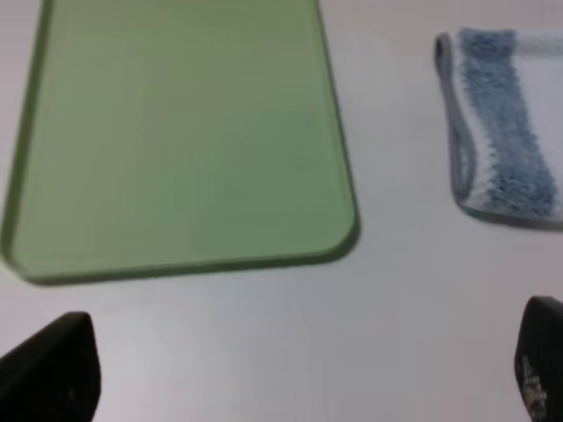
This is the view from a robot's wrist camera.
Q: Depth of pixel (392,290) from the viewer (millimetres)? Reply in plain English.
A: Around 375mm.
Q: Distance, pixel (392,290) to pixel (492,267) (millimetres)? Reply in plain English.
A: About 73mm, straight-line.
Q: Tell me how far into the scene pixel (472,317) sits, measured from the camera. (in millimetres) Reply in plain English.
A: It's 363mm away.
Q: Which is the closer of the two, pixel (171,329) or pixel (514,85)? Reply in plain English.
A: Pixel (171,329), it seems.
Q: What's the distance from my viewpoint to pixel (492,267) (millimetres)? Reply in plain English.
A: Around 381mm.
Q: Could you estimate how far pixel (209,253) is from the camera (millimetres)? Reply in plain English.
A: Around 392mm.
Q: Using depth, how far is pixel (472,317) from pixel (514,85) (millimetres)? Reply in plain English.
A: My estimate is 193mm.
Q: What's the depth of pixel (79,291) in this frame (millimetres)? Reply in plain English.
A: Close to 382mm.
